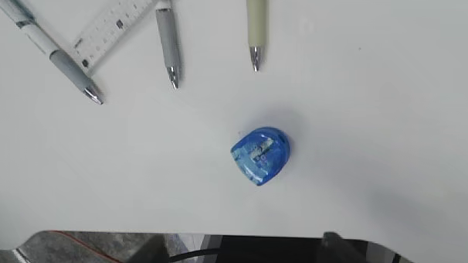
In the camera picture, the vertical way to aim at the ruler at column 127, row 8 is up.
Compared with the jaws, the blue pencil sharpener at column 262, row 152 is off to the right.
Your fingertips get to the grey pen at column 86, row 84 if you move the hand 12 centimetres to the left, 0 centimetres up and 21 centimetres forward.
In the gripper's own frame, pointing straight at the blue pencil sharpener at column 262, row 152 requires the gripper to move down.
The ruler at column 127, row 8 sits 29 centimetres from the camera.
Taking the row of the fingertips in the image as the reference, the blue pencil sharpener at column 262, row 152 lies above it.
